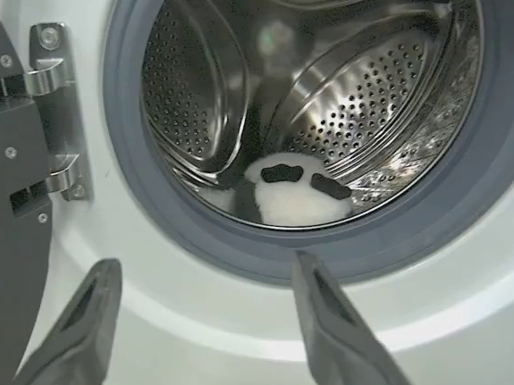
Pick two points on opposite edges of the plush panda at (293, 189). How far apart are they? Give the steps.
Actual span ≈ 14.3 cm
Edges: (233, 189), (350, 189)
Span in pixels = 350 - 233 = 117 px
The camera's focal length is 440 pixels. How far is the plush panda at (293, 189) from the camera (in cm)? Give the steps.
Distance from the camera = focal length · actual span / span in pixels = 440 · 14.3 / 117 = 53.8 cm
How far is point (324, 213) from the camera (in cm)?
52.1
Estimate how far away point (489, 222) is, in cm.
37.2
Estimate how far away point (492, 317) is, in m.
0.40
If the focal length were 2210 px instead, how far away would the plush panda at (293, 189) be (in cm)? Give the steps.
Distance from the camera = focal length · actual span / span in pixels = 2210 · 14.3 / 117 = 270.1 cm
